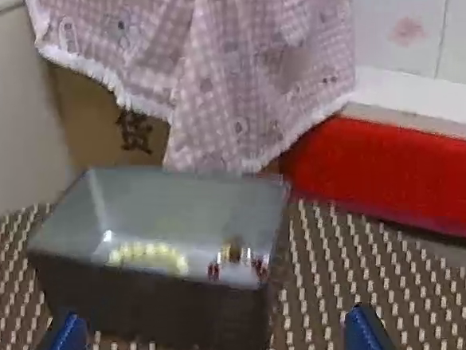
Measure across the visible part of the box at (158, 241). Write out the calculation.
Physical span ≈ 11.2 cm
Endpoints: (141, 340), (170, 172)
Apparent span = √((170 - 141)² + (340 - 172)²) = 170 px
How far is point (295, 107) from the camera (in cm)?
119.5
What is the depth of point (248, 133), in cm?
103.4
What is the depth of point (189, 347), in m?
0.28
